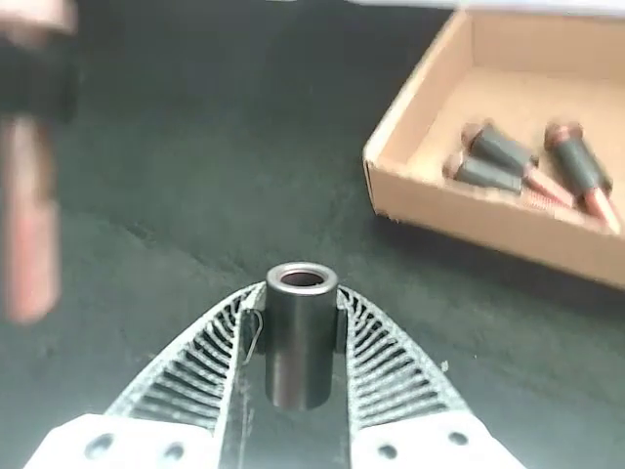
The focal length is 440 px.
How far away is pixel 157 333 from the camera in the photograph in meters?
0.251

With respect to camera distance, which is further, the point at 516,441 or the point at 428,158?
the point at 428,158

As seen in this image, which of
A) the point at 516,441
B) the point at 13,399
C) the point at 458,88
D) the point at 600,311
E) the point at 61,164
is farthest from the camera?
the point at 61,164

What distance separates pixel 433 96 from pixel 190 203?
0.593ft

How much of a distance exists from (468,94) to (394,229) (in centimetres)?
12.6

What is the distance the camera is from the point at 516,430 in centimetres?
18.6

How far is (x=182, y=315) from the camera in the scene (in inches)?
10.07

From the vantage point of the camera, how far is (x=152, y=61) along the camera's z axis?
1.512 feet

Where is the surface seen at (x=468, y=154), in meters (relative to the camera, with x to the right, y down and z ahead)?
(0.089, -0.049, 0.272)

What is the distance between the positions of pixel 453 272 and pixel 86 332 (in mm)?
215

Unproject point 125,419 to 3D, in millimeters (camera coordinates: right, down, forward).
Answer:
(-35, 32, 77)

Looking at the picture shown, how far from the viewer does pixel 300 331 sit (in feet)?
0.385

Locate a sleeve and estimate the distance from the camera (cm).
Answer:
(301, 353), 12.0 cm

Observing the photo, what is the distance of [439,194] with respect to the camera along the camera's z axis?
223mm

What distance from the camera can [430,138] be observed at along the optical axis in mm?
296

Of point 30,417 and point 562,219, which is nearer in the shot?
point 562,219

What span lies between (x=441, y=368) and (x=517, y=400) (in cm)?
3.3

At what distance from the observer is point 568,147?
24.5 cm
